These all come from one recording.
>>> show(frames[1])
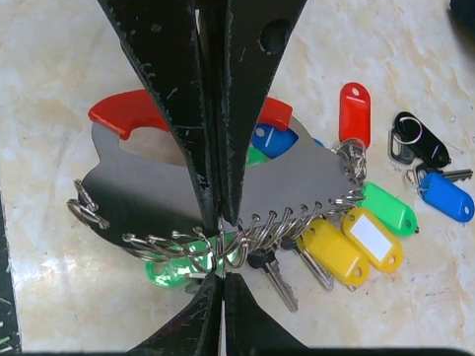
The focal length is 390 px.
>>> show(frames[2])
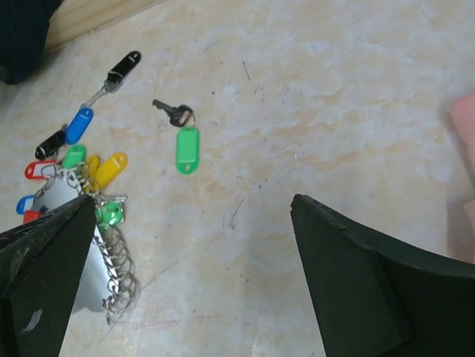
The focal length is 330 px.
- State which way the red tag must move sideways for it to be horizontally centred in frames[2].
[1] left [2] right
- 2
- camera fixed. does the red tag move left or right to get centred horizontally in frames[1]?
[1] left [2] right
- 1
